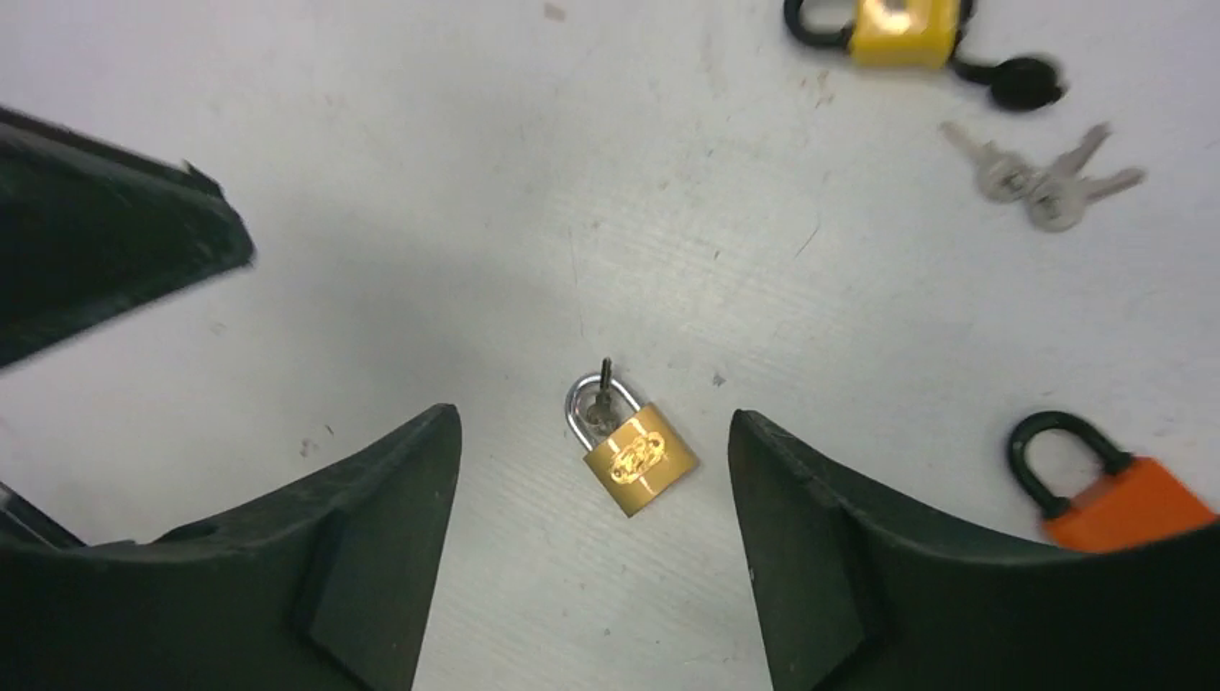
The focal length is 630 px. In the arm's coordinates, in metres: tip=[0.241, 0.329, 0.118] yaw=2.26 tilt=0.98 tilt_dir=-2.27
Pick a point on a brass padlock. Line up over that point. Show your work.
Brass padlock: pixel (642, 457)
Where the gripper would land: (666, 412)
Offset right in the image ~ -0.009 m
Offset up in the image ~ -0.017 m
Image right, in the arm's axes = (cos(yaw), sin(yaw)) = (cos(2.26), sin(2.26)) = (-0.636, 0.772)
Image up, in the arm's axes = (-sin(yaw), cos(yaw)) = (-0.772, -0.636)
Move = offset right * image right + offset up * image up = -0.009 * (-0.636, 0.772) + (-0.017) * (-0.772, -0.636) = (0.019, 0.004) m
Target = tip + move = (0.241, 0.329) + (0.019, 0.004) = (0.260, 0.333) m
Distance to move = sqrt(0.019**2 + 0.004**2) = 0.019 m
Lined up before moving (within 0.02 m)? 0.019 < 0.02, so yes
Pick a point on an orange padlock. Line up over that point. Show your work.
Orange padlock: pixel (1137, 507)
Where the gripper would land: (666, 412)
Offset right in the image ~ 0.156 m
Offset up in the image ~ -0.029 m
Image right, in the arm's axes = (cos(yaw), sin(yaw)) = (cos(2.26), sin(2.26)) = (-0.636, 0.772)
Image up, in the arm's axes = (-sin(yaw), cos(yaw)) = (-0.772, -0.636)
Move = offset right * image right + offset up * image up = 0.156 * (-0.636, 0.772) + (-0.029) * (-0.772, -0.636) = (-0.077, 0.139) m
Target = tip + move = (0.241, 0.329) + (-0.077, 0.139) = (0.164, 0.468) m
Distance to move = sqrt((-0.077)**2 + 0.139**2) = 0.159 m
Lined up before moving (within 0.02 m)? 0.159 >= 0.02, so no
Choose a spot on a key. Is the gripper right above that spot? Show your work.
Key: pixel (1002, 166)
Where the gripper would land: (666, 412)
Offset right in the image ~ 0.129 m
Offset up in the image ~ 0.094 m
Image right, in the arm's axes = (cos(yaw), sin(yaw)) = (cos(2.26), sin(2.26)) = (-0.636, 0.772)
Image up, in the arm's axes = (-sin(yaw), cos(yaw)) = (-0.772, -0.636)
Move = offset right * image right + offset up * image up = 0.129 * (-0.636, 0.772) + 0.094 * (-0.772, -0.636) = (-0.155, 0.040) m
Target = tip + move = (0.241, 0.329) + (-0.155, 0.040) = (0.086, 0.369) m
Distance to move = sqrt((-0.155)**2 + 0.040**2) = 0.160 m
Lined up (within 0.02 m)? 0.160 >= 0.02, so no
